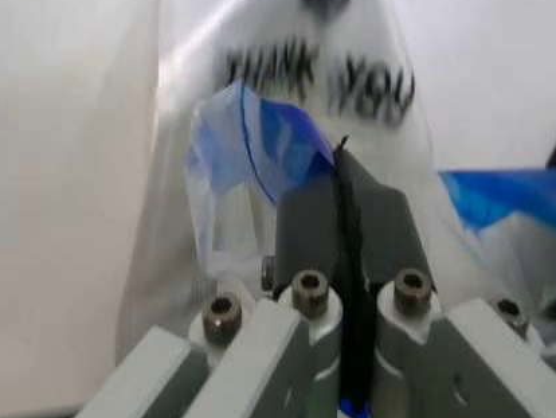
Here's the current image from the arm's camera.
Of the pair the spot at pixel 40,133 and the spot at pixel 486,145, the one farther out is the spot at pixel 486,145.
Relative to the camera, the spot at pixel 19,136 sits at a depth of 0.395 metres.
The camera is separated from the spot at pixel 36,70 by 0.373 metres.
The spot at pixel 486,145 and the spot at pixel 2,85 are 0.598 metres apart.
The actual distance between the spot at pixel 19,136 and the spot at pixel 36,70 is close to 0.052 metres.
